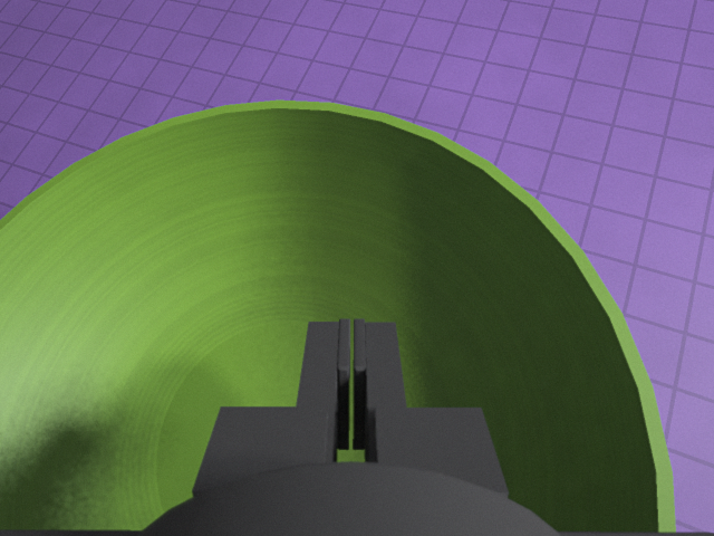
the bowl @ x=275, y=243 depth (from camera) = 6.7 in
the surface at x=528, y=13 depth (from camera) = 8.4 in
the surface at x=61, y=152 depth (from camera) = 8.6 in
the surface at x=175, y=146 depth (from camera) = 6.0 in
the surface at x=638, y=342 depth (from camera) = 6.1 in
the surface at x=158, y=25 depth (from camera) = 9.5 in
